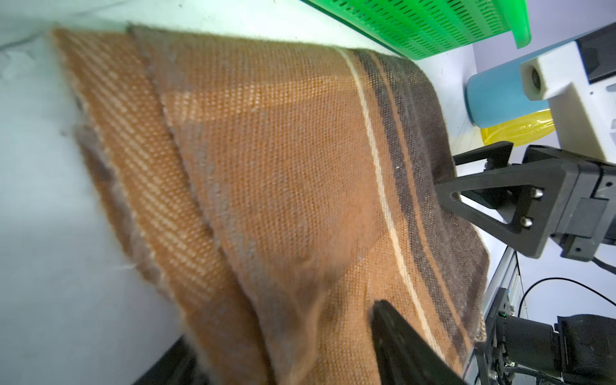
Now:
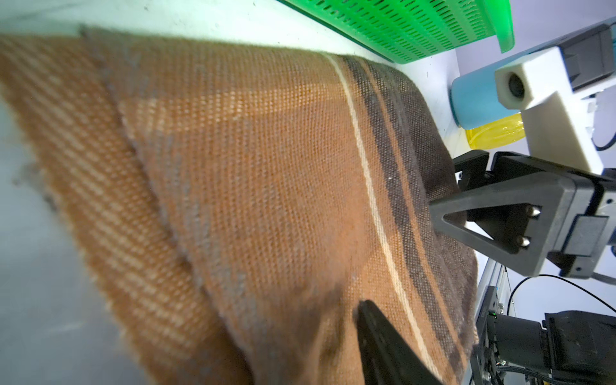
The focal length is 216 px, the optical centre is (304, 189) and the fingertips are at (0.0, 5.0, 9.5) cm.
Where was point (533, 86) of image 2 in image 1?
[547, 77]
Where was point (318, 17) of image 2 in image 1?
[334, 13]
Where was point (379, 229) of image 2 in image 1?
[386, 215]
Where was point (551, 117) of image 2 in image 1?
[570, 108]
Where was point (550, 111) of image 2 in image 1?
[569, 102]
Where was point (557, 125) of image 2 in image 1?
[575, 115]
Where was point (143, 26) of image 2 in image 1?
[178, 23]
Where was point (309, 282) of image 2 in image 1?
[310, 254]
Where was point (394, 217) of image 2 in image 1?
[400, 204]
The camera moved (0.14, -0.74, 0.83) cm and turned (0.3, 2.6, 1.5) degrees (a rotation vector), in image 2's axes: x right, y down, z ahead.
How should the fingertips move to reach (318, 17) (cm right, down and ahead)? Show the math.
Match in image 1: (334, 13)
Lens distortion: small
Corrected for the turn = (334, 13) rotated by (-0.3, -2.6, -1.5) degrees = (319, 15)
Parallax in y = 15 - 17 = -2 px, too small to triangulate
Depth ≈ 16.1 cm
Right of the camera ≈ 1.0 cm
Down from the camera ≈ -12.0 cm
Offset = (right, down, depth) - fingertips = (1.0, -12.0, 16.1) - (0.0, 5.0, 9.5) = (1.0, -17.0, 6.6) cm
Between the fingers? no
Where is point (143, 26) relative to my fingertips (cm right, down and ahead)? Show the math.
Match in image 1: (178, 23)
Lens distortion: small
Corrected for the turn = (178, 23) rotated by (-0.3, -2.6, -1.5) degrees = (161, 24)
Parallax in x = 161 - 143 = 18 px
Pixels from centre = 161 - 304 = -143 px
Depth = (focal length × move right - pixels from centre × move ahead) / parallax = (216 × 0.14 - (-143) × 0.83) / 18 = (30.24 - (-118.69)) / 18 = 148.93 / 18 = 8.3 cm
Right of the camera ≈ -6.2 cm
Down from the camera ≈ -5.9 cm
Offset = (right, down, depth) - fingertips = (-6.2, -5.9, 8.3) - (0.0, 5.0, 9.5) = (-6.2, -10.9, -1.2) cm
Between the fingers? no
